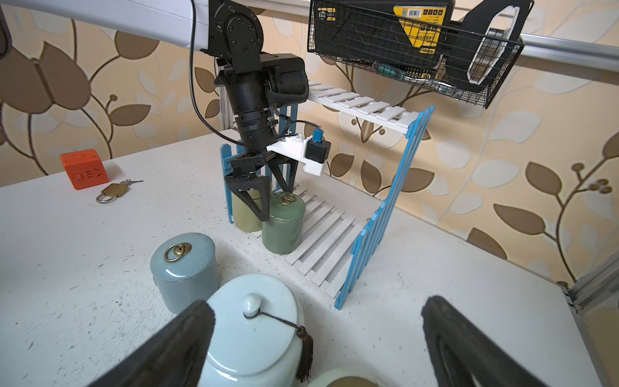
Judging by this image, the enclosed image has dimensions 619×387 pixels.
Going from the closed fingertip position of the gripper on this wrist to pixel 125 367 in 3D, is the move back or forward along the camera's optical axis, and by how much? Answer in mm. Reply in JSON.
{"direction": "back", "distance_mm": 36}

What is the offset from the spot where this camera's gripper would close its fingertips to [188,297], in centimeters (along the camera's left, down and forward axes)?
(18.1, 9.4, 21.4)

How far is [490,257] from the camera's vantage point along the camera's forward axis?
532 mm

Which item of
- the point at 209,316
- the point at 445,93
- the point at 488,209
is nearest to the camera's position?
the point at 209,316

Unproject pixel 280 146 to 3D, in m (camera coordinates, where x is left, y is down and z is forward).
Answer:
(0.053, -0.063, 0.342)

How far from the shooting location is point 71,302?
1.052 feet

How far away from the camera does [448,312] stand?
81mm

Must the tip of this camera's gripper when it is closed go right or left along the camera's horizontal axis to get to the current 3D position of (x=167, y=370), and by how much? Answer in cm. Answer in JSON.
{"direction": "left", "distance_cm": 4.9}

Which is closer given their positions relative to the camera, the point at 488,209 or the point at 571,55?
the point at 571,55

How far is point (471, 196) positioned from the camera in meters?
0.55

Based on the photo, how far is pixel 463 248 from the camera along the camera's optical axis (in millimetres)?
545

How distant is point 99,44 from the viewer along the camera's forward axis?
55.7cm

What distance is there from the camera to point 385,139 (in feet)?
2.02

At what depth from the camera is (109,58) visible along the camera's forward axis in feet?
1.91

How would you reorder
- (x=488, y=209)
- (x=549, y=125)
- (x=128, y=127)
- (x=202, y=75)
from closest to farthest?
(x=549, y=125) < (x=488, y=209) < (x=128, y=127) < (x=202, y=75)

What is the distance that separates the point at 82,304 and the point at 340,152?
63.6cm

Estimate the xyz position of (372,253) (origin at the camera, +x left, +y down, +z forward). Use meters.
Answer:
(-0.128, 0.133, 0.479)

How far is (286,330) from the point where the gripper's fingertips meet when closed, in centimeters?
16.0

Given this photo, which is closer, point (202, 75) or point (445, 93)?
point (445, 93)

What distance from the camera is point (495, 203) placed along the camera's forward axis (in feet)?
1.74

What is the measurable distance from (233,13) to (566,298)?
32.35 inches

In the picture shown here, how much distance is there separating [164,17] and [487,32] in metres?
0.47

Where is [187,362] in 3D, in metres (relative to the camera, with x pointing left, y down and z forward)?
(0.048, 0.061, 0.082)

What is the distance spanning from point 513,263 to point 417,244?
25.9 cm

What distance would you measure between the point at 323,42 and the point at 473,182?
46.8cm

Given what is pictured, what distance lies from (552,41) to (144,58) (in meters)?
0.97

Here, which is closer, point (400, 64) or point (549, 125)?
point (400, 64)
